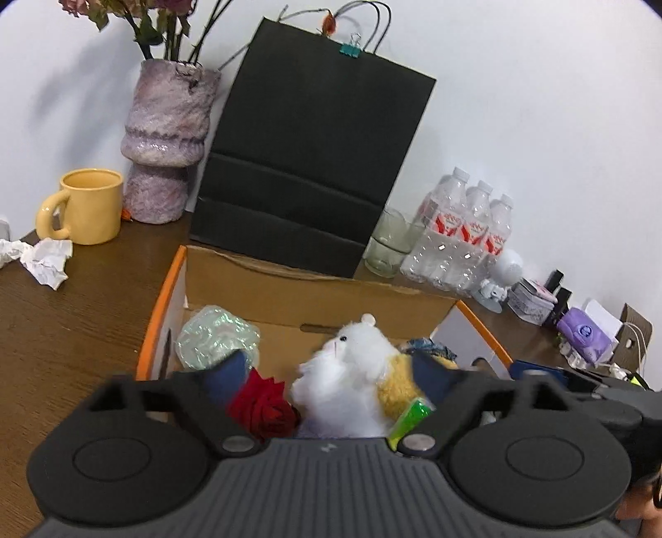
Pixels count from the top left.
Does the gap between the lens and the surface at (190,171) exceed 89cm? Write 1 for yes and 0 for no. 0
The yellow mug seen at (89,207) is it farther from camera than the surface at (232,501)? Write 1 for yes and 0 for no. 1
What depth does the camera see the open cardboard box seen at (315,290) at? roughly 31.1cm
